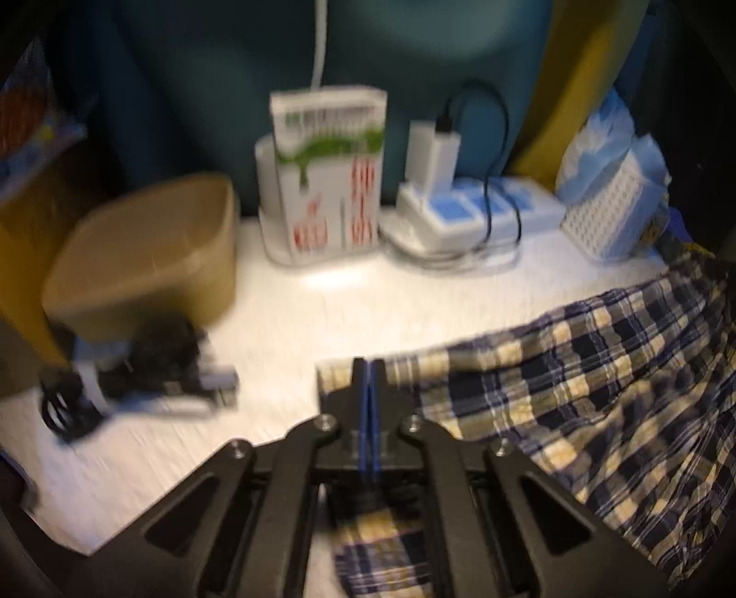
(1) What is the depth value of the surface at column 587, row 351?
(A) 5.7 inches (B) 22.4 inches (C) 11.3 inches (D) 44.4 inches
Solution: A
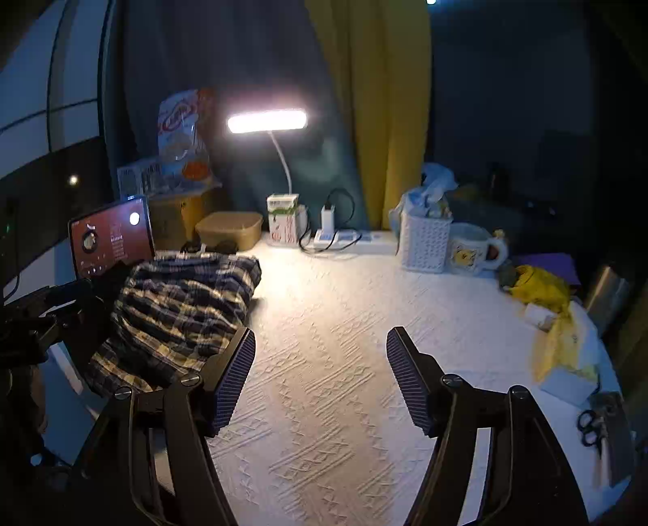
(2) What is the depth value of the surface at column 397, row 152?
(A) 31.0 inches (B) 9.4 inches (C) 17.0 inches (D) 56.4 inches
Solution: C
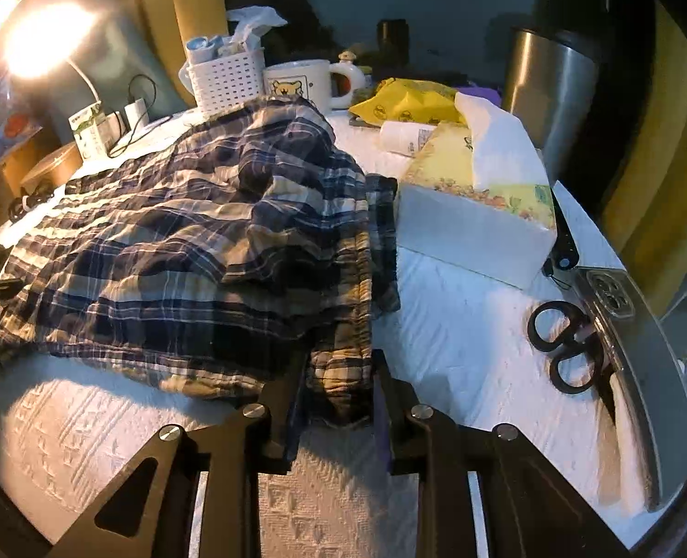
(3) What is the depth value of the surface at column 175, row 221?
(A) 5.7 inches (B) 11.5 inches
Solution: A
